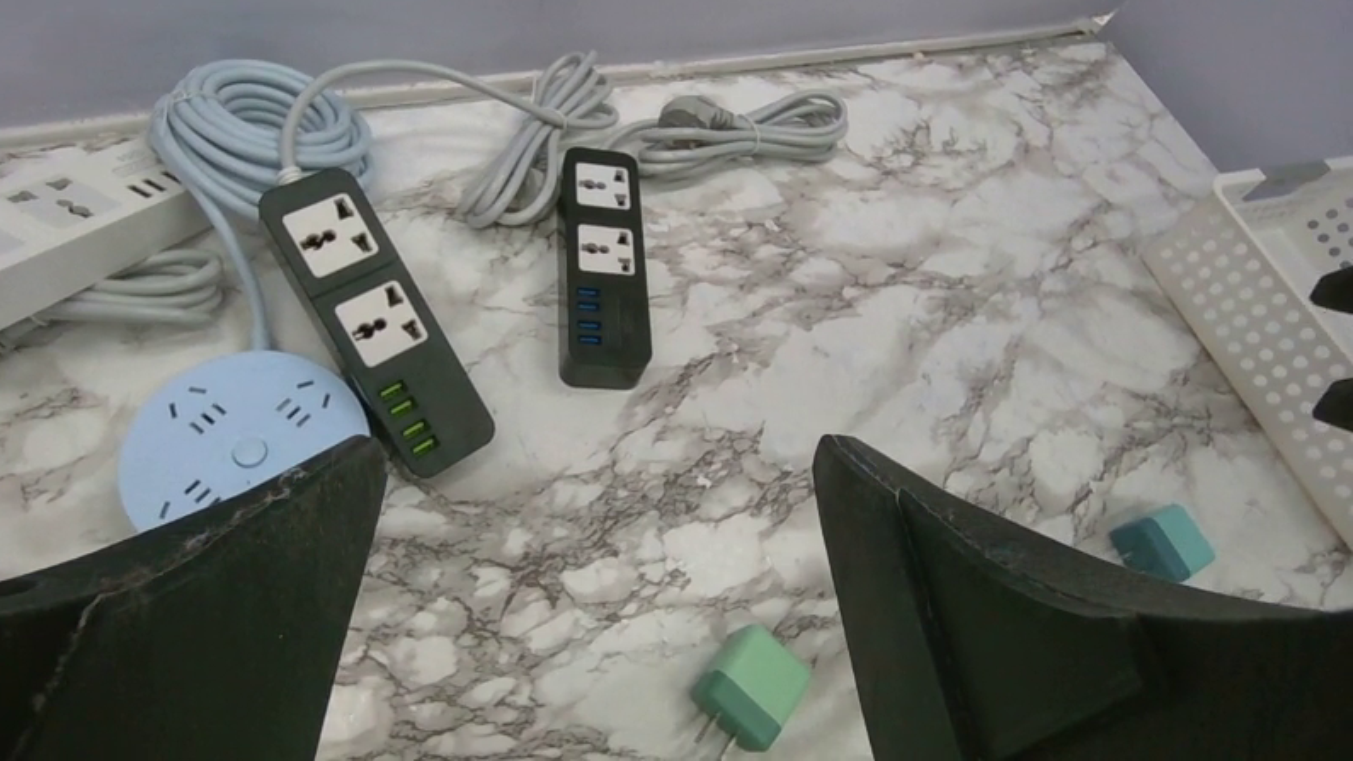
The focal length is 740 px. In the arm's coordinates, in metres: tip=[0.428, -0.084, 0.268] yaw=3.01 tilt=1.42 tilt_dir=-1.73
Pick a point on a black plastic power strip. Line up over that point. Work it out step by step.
Black plastic power strip: pixel (342, 266)
Spot straight below the gripper: (503, 658)
Gap right in the picture ~ -0.098 m
Gap up in the picture ~ 0.165 m
Picture right, in the arm's axes = (cos(yaw), sin(yaw)) = (cos(3.01), sin(3.01)) = (-0.991, 0.131)
Picture up, in the arm's axes = (-sin(yaw), cos(yaw)) = (-0.131, -0.991)
Move = gap right * picture right + gap up * picture up = -0.098 * (-0.991, 0.131) + 0.165 * (-0.131, -0.991) = (0.076, -0.176) m
Target = tip + move = (0.428, -0.084) + (0.076, -0.176) = (0.504, -0.260) m
Distance to move = sqrt(0.076**2 + (-0.176)**2) = 0.192 m
Lined up before the move (within 0.02 m)? 0.192 >= 0.02, so no
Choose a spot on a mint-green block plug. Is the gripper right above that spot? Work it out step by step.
Mint-green block plug: pixel (754, 683)
Spot straight below the gripper: (503, 658)
Gap right in the picture ~ 0.120 m
Gap up in the picture ~ -0.011 m
Picture right, in the arm's axes = (cos(yaw), sin(yaw)) = (cos(3.01), sin(3.01)) = (-0.991, 0.131)
Picture up, in the arm's axes = (-sin(yaw), cos(yaw)) = (-0.131, -0.991)
Move = gap right * picture right + gap up * picture up = 0.120 * (-0.991, 0.131) + (-0.011) * (-0.131, -0.991) = (-0.117, 0.027) m
Target = tip + move = (0.428, -0.084) + (-0.117, 0.027) = (0.311, -0.057) m
Distance to move = sqrt((-0.117)**2 + 0.027**2) = 0.120 m
Lined up (within 0.02 m)? 0.120 >= 0.02, so no
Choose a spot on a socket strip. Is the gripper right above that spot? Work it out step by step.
Socket strip: pixel (17, 240)
Spot straight below the gripper: (503, 658)
Gap right in the picture ~ -0.233 m
Gap up in the picture ~ 0.150 m
Picture right, in the arm's axes = (cos(yaw), sin(yaw)) = (cos(3.01), sin(3.01)) = (-0.991, 0.131)
Picture up, in the arm's axes = (-sin(yaw), cos(yaw)) = (-0.131, -0.991)
Move = gap right * picture right + gap up * picture up = -0.233 * (-0.991, 0.131) + 0.150 * (-0.131, -0.991) = (0.211, -0.179) m
Target = tip + move = (0.428, -0.084) + (0.211, -0.179) = (0.639, -0.263) m
Distance to move = sqrt(0.211**2 + (-0.179)**2) = 0.277 m
Lined up (within 0.02 m)? 0.277 >= 0.02, so no
